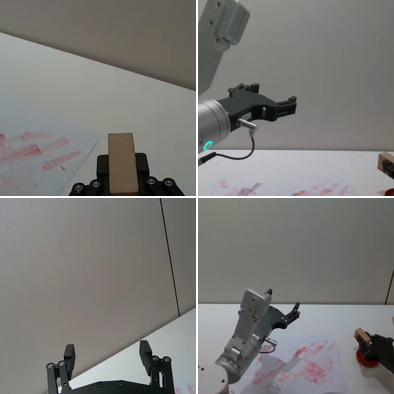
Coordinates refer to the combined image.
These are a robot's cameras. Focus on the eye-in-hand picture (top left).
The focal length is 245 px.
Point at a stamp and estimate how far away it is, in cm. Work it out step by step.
Position in the image: (122, 169)
Edge pixels: (109, 173), (136, 171)
Size in the image = sqrt((136 - 109)^2 + (173 - 171)^2) = 27 px
Real size: about 1.7 cm
Distance from the camera = focal length * real size / size in the image = 245 * 1.7 / 27 = 15.4 cm
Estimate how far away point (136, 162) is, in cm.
15.4
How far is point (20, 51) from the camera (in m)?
0.43
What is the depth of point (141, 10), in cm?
36.8
